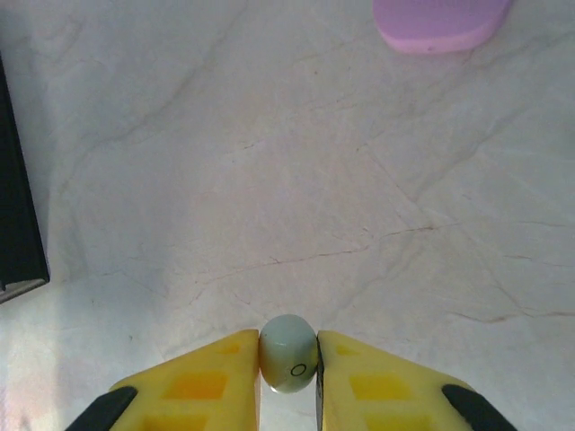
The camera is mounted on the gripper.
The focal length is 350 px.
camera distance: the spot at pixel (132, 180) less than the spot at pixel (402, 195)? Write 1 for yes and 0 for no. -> 0
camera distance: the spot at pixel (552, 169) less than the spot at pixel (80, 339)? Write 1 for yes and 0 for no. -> 1
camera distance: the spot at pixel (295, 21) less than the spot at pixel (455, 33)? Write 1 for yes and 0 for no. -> 0
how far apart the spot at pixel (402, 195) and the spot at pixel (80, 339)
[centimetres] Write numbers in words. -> Thirty-four centimetres.
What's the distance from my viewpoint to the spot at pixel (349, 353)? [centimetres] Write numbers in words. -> Eight centimetres.
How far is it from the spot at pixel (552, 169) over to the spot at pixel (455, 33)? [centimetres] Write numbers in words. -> Seven centimetres.
